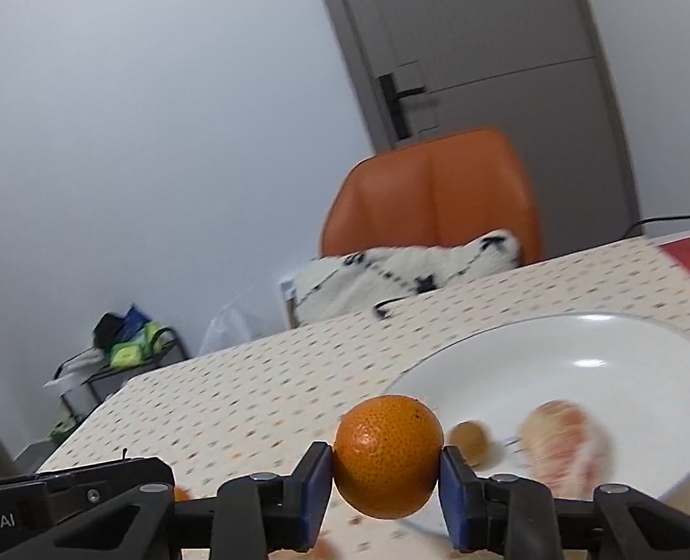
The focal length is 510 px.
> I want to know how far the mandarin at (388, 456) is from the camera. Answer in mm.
Approx. 121 millimeters.
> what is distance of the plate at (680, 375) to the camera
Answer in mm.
Approx. 231 millimeters.
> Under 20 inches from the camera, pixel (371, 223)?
No.
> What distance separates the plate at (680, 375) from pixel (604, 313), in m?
Approx. 0.080 meters.
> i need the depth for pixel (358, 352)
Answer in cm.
Approx. 49.3 centimeters.
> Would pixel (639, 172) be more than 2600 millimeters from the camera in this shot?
No.
